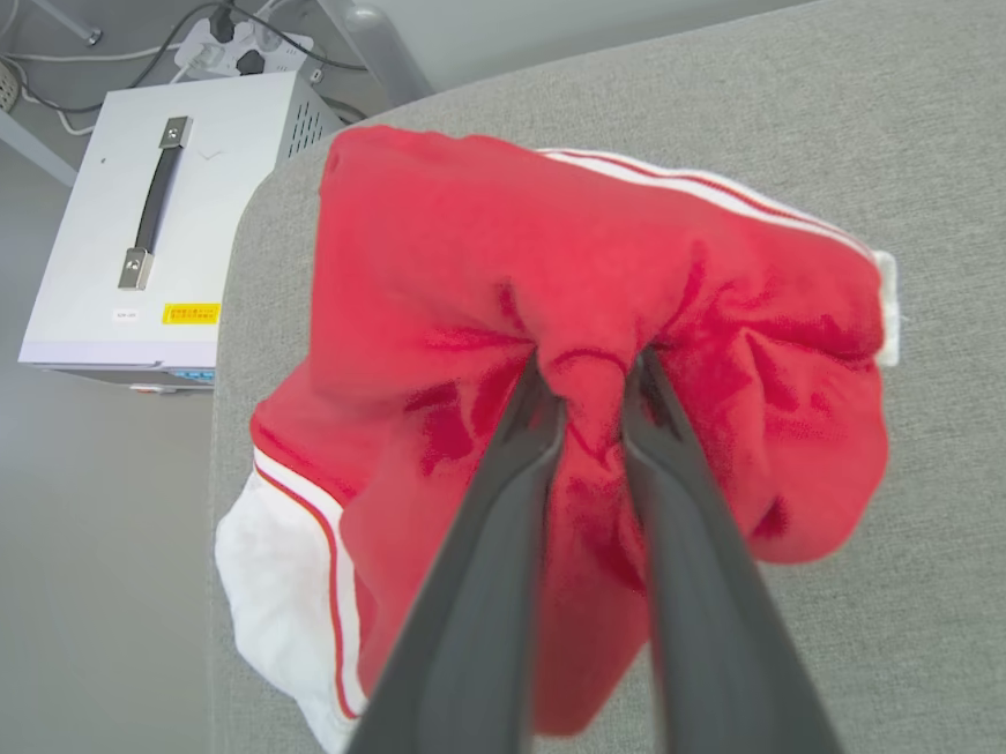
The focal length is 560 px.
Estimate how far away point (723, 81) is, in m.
0.298
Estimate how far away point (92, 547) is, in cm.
71.6
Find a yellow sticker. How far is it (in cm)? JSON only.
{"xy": [192, 313], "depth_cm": 54.6}
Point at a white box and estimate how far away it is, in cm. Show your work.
Position in the image: (169, 224)
Edges: (116, 376), (236, 77)
Size in pixels = √((236 - 116)² + (376 - 77)²) = 322 px
True size ≈ 35.3 cm
Depth = focal length × true size / size in pixels = 560 × 35.3 / 322 = 61.4 cm
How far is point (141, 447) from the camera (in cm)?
74.2
